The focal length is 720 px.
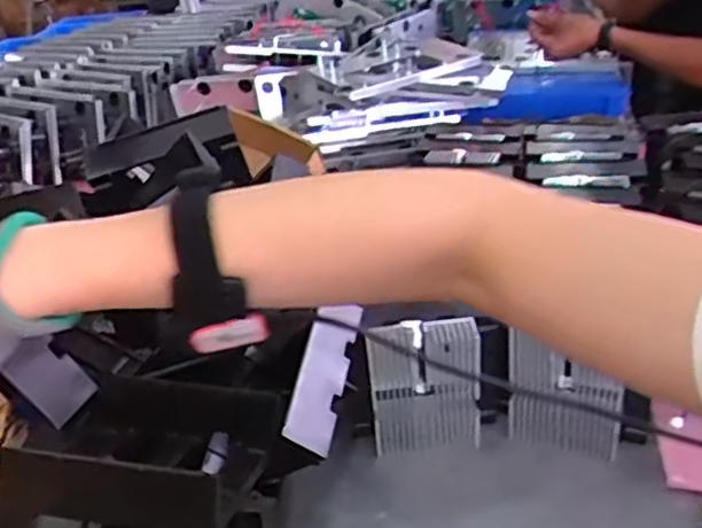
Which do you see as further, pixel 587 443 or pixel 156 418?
pixel 587 443

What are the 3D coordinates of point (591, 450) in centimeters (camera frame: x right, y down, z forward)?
(20.2, 15.7, 60.7)

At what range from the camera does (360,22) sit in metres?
1.679

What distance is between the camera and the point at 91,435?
1.714 ft

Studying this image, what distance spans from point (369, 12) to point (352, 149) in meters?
0.713

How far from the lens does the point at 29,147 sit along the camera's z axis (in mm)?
1195

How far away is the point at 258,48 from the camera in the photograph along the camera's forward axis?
1.399m

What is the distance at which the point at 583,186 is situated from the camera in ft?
2.663

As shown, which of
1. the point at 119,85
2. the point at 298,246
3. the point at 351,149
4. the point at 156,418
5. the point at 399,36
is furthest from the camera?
the point at 399,36

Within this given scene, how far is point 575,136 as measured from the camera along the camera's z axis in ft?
3.084

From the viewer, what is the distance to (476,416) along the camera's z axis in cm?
63.7

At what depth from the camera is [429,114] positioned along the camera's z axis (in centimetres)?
112.5

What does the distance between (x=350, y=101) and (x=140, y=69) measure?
547 millimetres

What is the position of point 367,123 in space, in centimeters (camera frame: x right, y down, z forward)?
(2.6, -22.0, 112.9)

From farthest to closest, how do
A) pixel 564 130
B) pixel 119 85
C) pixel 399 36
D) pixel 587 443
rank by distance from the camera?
pixel 399 36, pixel 119 85, pixel 564 130, pixel 587 443

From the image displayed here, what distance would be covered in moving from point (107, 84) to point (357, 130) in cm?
54.1

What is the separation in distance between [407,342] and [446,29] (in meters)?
1.522

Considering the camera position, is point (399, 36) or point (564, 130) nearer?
point (564, 130)

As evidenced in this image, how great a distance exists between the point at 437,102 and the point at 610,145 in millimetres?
307

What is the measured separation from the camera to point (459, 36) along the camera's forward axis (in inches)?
76.14

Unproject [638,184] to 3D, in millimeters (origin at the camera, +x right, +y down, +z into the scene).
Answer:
(318, -88, 799)

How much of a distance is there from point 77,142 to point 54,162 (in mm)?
62

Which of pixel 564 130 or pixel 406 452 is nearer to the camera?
pixel 406 452
